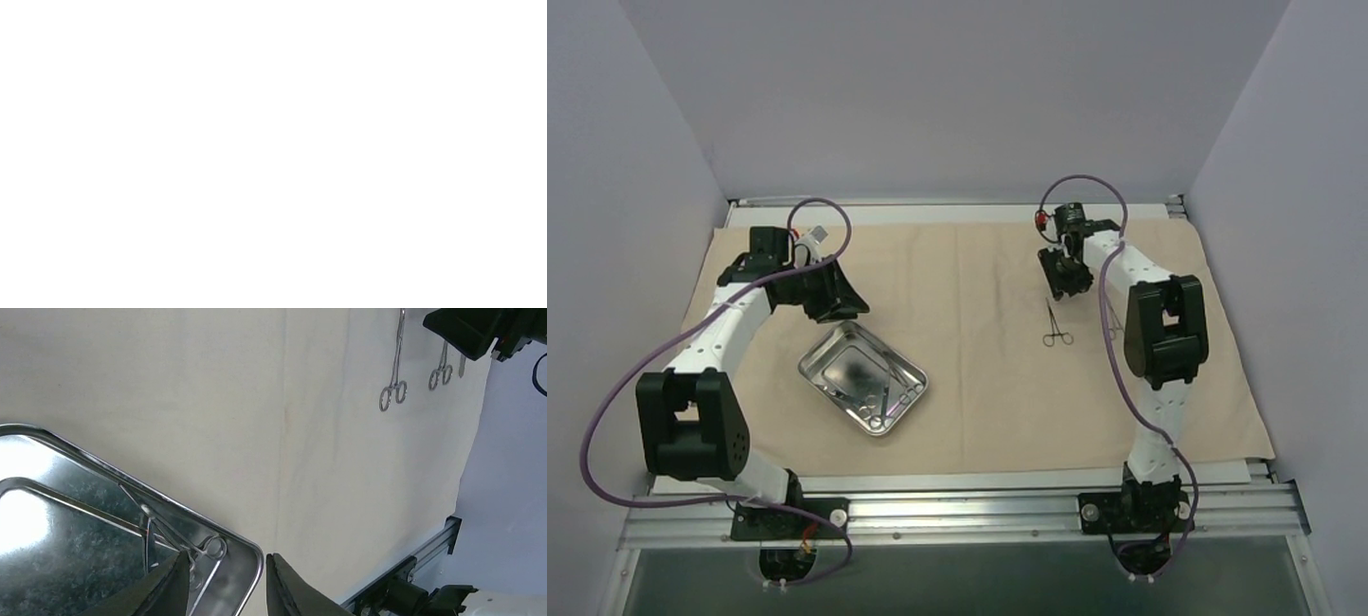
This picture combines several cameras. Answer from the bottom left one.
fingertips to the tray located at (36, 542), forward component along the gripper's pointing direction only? Something like 52 millimeters.
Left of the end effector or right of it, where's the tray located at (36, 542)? That's left.
